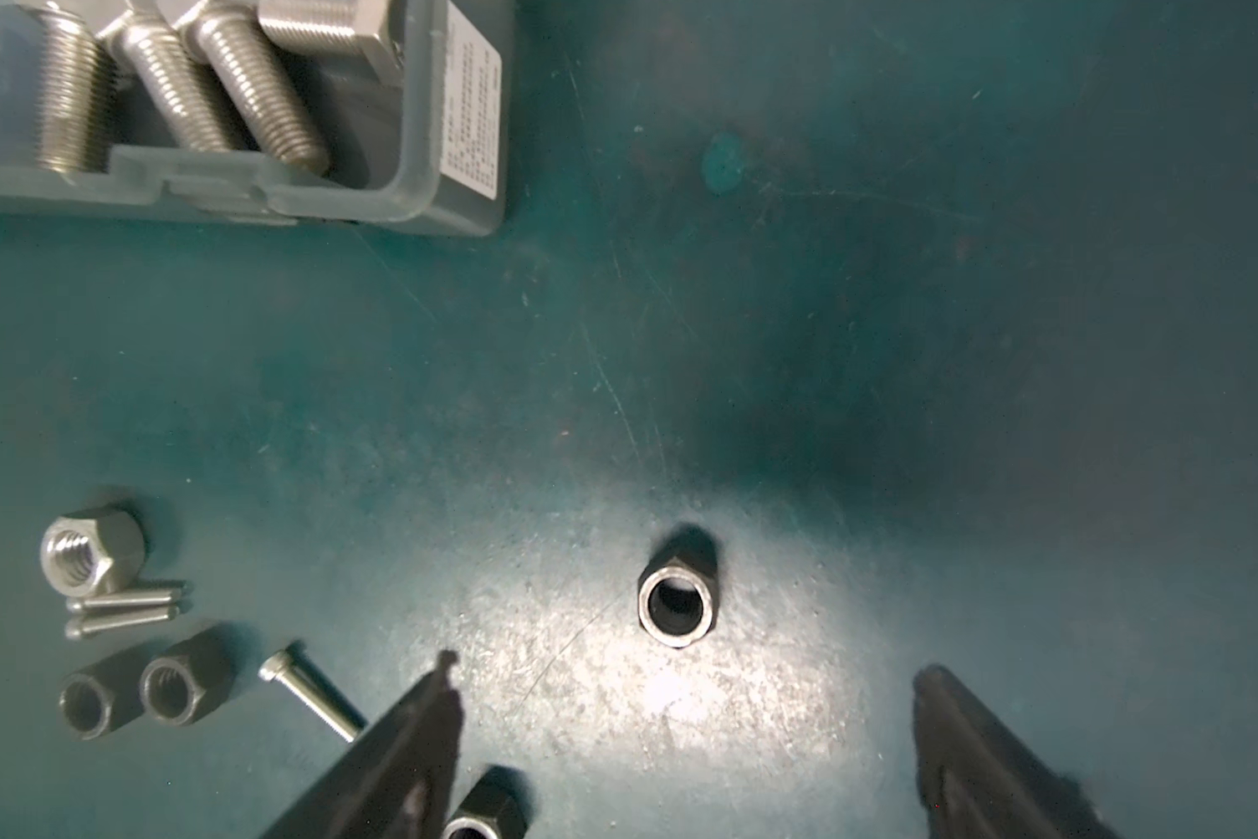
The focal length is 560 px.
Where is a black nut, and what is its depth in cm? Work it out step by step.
Pixel: (186, 681)
Edge pixels: (170, 646), (204, 716)
Span in the image = sqrt((204 - 170)^2 + (716 - 646)^2) = 78 px
True span: about 2.3 cm
Distance from the camera = focal length * true span / span in the image = 560 * 2.3 / 78 = 16.5 cm
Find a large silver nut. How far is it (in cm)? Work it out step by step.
Pixel: (92, 545)
Edge pixels: (85, 512), (99, 592)
Span in the image = sqrt((99 - 85)^2 + (592 - 512)^2) = 81 px
True span: about 2.4 cm
Distance from the camera = focal length * true span / span in the image = 560 * 2.4 / 81 = 16.6 cm
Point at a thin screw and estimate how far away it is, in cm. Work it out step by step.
Pixel: (86, 625)
Edge pixels: (64, 631), (178, 608)
Span in the image = sqrt((178 - 64)^2 + (631 - 608)^2) = 116 px
True span: about 3.6 cm
Distance from the camera = focal length * true span / span in the image = 560 * 3.6 / 116 = 17.4 cm
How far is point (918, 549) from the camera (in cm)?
15.1
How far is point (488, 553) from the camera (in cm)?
17.0
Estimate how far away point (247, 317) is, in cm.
18.1
